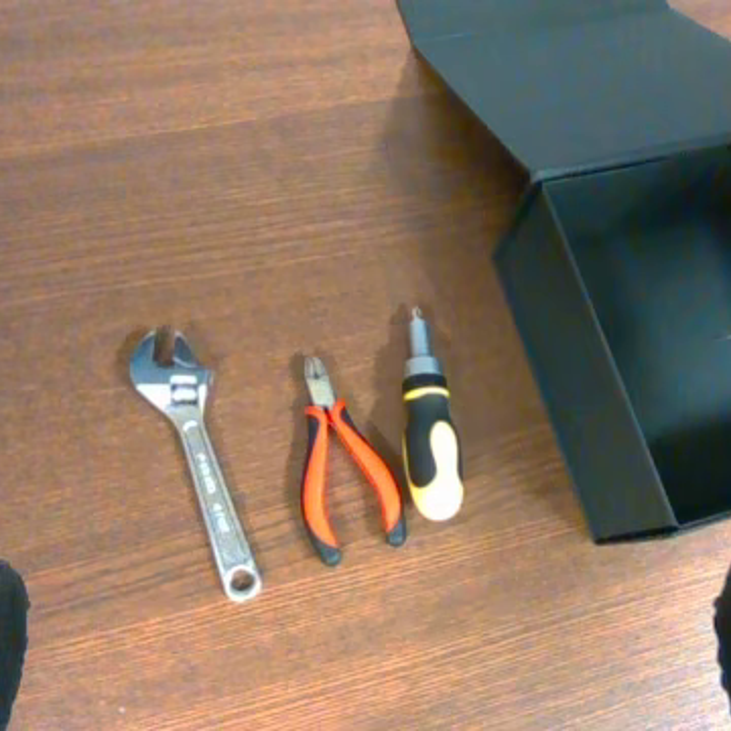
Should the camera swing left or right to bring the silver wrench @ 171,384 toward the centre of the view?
left
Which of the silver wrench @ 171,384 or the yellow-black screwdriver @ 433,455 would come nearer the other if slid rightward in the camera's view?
the silver wrench
